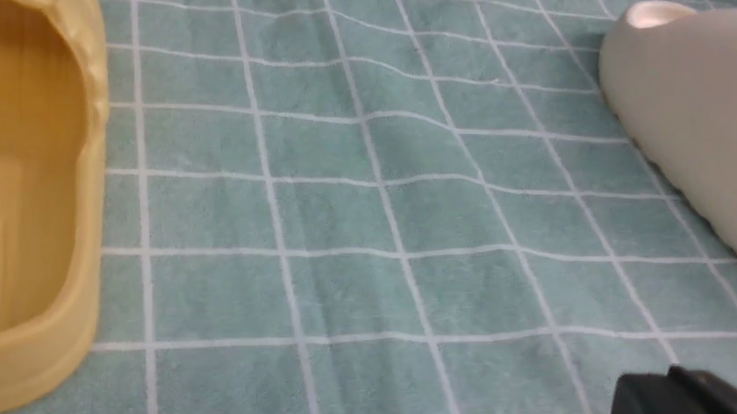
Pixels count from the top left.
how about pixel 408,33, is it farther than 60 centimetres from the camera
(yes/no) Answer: no
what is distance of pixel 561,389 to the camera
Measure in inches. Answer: 10.7 inches
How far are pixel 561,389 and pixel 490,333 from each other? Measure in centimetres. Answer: 3.1 centimetres
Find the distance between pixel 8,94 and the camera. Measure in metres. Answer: 0.282 metres
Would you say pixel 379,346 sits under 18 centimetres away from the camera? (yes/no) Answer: no
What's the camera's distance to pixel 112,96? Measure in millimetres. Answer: 324 millimetres
